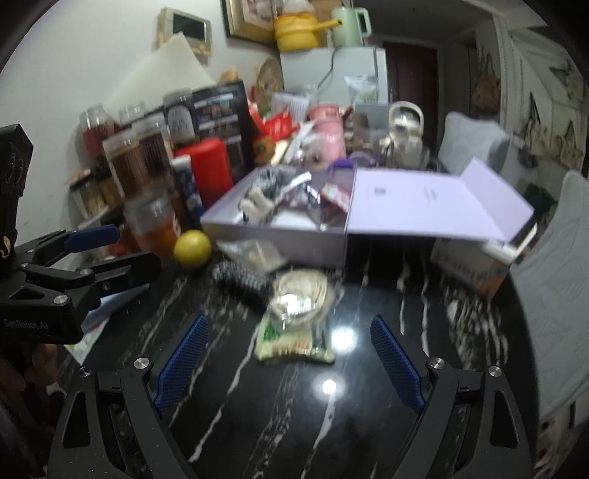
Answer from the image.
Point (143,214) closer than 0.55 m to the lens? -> Yep
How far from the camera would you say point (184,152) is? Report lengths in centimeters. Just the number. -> 34.8
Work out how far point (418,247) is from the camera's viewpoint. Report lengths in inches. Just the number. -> 12.4
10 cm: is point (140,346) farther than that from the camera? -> Yep
